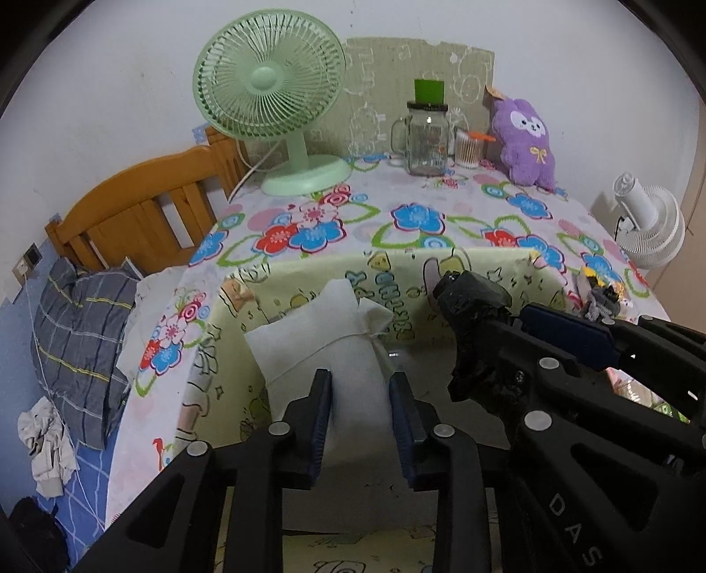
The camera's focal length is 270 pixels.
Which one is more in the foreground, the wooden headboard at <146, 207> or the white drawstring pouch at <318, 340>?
Closer: the white drawstring pouch
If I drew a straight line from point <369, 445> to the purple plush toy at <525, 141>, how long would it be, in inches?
Approximately 22.8 inches.
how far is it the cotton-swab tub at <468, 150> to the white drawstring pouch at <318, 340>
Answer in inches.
Somewhere around 20.8 inches.
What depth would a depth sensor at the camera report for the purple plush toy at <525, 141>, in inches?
The purple plush toy at <525, 141> sits about 15.1 inches away.
